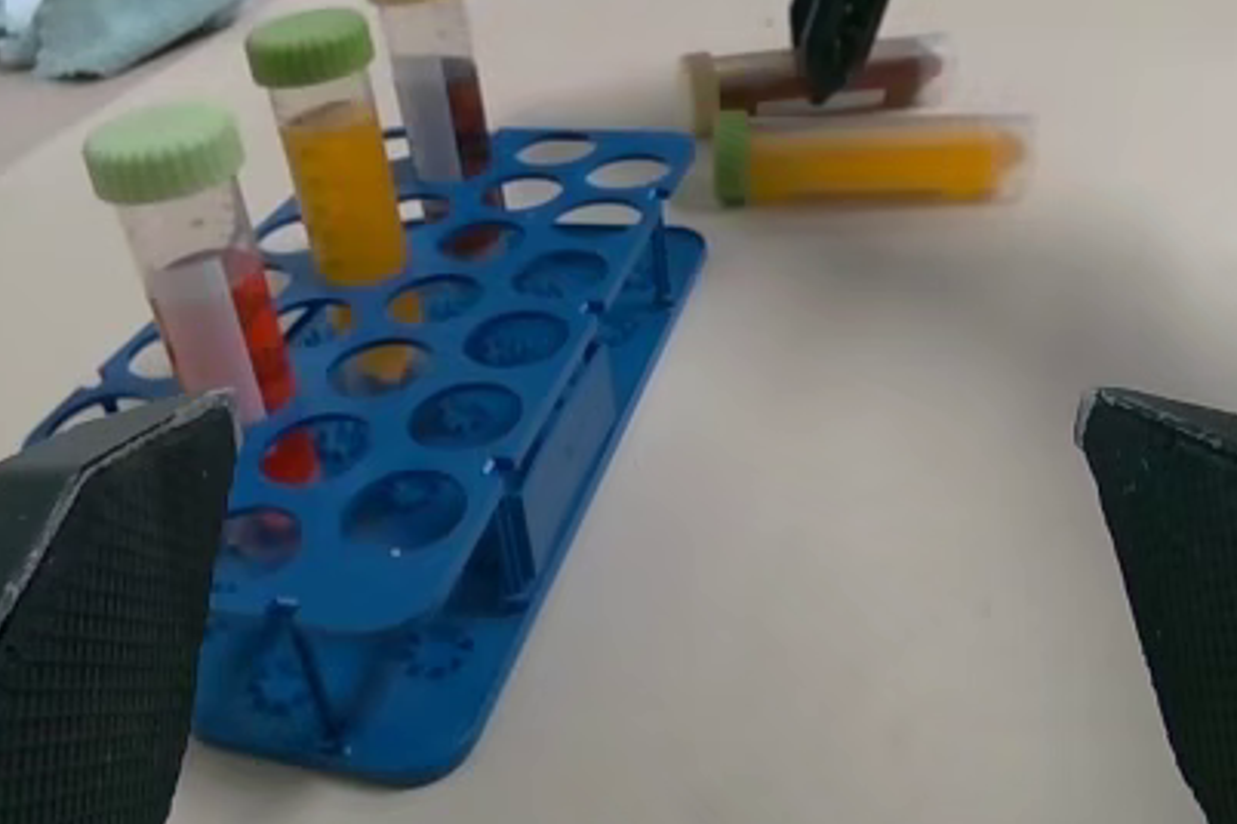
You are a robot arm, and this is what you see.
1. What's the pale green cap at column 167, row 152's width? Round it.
3 cm
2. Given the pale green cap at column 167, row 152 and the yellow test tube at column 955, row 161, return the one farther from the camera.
the yellow test tube
